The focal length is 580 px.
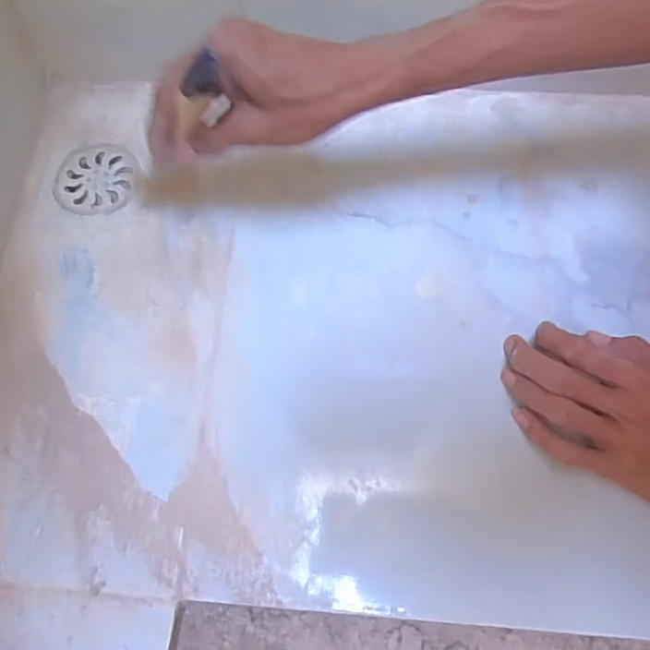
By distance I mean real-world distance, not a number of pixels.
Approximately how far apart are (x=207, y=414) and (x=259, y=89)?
0.754ft

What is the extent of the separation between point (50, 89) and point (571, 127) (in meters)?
0.49

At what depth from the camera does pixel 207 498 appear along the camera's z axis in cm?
41.2

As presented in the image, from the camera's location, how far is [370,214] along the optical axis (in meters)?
0.50

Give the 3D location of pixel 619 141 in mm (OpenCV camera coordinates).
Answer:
(267, -167, 525)

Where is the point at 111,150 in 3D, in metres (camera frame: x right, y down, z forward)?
(-0.196, -0.160, 0.531)

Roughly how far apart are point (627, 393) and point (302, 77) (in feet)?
0.97

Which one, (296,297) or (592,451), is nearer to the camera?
(592,451)

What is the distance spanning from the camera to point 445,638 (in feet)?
1.31

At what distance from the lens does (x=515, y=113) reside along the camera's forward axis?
0.54 meters

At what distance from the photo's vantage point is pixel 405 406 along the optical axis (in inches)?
17.40

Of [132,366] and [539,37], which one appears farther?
[132,366]

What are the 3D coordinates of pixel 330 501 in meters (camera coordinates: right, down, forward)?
(0.004, 0.126, 0.411)

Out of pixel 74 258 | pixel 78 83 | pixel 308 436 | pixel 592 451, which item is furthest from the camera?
pixel 78 83

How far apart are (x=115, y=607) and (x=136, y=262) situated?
10.22 inches

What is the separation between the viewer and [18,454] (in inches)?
16.69

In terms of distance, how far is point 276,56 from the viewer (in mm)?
351

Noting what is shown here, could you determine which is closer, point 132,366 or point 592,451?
point 592,451

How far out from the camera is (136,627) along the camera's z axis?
380 millimetres

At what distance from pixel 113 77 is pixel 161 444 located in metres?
0.36

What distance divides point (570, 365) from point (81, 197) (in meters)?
0.42

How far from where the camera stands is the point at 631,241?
1.585 ft

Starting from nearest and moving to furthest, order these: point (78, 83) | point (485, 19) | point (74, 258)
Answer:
point (485, 19) → point (74, 258) → point (78, 83)
